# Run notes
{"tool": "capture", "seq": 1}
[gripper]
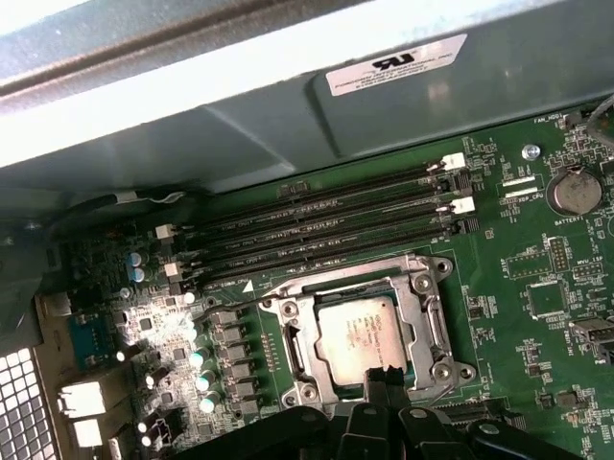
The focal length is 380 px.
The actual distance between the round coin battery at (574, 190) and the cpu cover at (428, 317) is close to 90 mm.
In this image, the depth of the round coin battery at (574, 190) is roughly 175 mm.
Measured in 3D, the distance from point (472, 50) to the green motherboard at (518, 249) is 130 mm.
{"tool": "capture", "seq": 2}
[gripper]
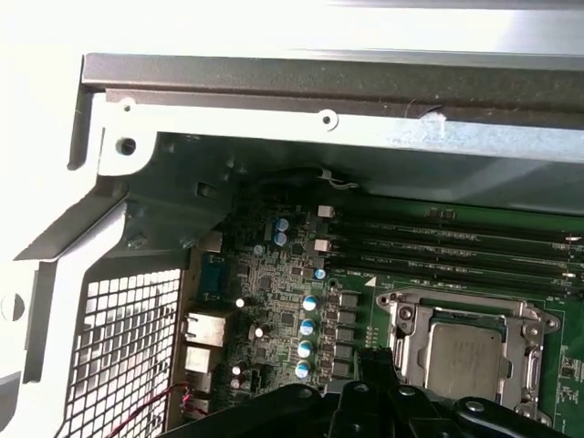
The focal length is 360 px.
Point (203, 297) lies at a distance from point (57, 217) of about 144 mm.
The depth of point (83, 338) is 131 mm.
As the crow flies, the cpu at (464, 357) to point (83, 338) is 192 mm.
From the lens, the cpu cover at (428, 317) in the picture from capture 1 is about 188 mm away.
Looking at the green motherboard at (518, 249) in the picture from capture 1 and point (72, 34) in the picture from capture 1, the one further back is the green motherboard at (518, 249) in the picture from capture 1.
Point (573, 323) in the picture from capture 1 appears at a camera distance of 181 mm.
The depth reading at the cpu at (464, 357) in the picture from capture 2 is 204 mm.
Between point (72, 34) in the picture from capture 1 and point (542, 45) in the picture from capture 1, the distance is 102 mm.
